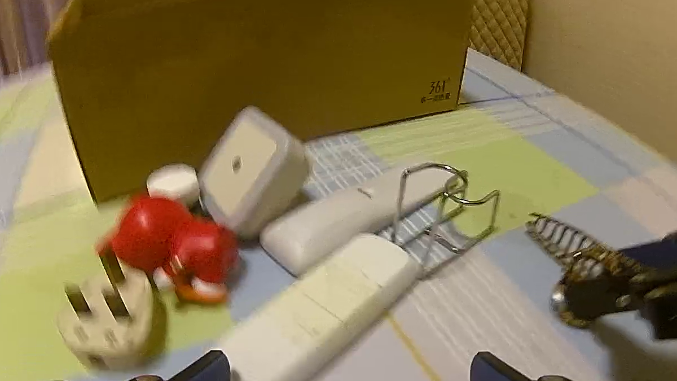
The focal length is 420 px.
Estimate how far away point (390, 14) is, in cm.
28.2
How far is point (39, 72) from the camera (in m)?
0.505
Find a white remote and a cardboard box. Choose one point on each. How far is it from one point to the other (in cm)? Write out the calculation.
White remote: pixel (287, 340), depth ≈ 17.5 cm
Cardboard box: pixel (328, 44), depth ≈ 27.6 cm
Gap across the image ≈ 18.6 cm
Depth gap = 27.6 - 17.5 = 10.1 cm
Straight-line distance = √(gap across the image² + depth gap²) = √(18.6² + 10.1²) = 21.2 cm
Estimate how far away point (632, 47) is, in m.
0.698
